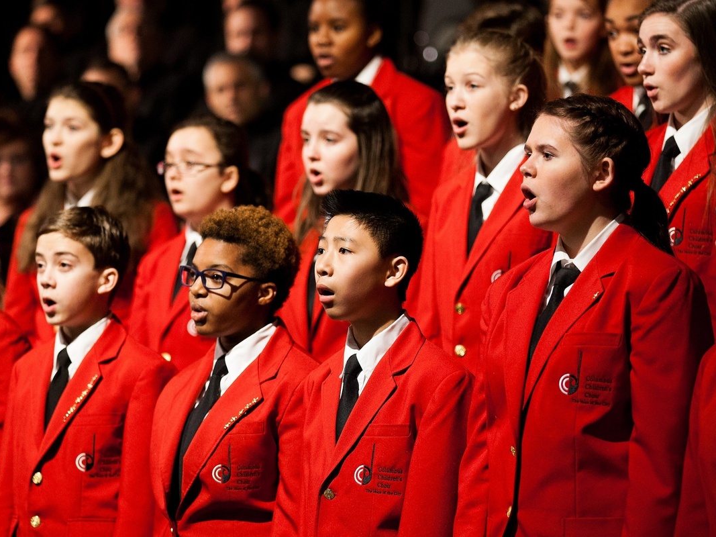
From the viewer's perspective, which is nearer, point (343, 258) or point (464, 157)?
point (343, 258)

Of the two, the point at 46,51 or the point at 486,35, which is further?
the point at 46,51

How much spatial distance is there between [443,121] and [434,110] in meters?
0.09

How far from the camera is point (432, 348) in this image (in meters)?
5.53

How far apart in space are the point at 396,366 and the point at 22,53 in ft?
25.6

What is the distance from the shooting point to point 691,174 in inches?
234

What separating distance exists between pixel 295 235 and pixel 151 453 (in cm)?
157

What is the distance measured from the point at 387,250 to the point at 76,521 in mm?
1189

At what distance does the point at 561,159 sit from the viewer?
517 cm

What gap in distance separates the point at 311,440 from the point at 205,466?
0.38 m

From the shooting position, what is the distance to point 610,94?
8.24 m

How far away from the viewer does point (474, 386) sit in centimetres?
539

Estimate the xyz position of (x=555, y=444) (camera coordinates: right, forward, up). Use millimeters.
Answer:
(397, 4923, -353)

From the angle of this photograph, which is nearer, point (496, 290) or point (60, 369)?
point (496, 290)

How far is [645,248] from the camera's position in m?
5.01

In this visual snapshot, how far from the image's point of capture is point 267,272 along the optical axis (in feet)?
20.5

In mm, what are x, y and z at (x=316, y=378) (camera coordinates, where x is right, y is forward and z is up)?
(-98, 5769, -259)

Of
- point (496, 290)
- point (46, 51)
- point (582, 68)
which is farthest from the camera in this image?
point (46, 51)

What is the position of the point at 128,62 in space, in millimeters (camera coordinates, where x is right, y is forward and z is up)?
(-1219, 12963, 1093)

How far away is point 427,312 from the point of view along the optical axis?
687 centimetres

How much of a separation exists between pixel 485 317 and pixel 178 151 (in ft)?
8.45

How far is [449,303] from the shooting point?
6593 millimetres

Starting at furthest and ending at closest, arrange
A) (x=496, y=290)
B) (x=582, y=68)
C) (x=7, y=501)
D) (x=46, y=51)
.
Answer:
(x=46, y=51), (x=582, y=68), (x=7, y=501), (x=496, y=290)
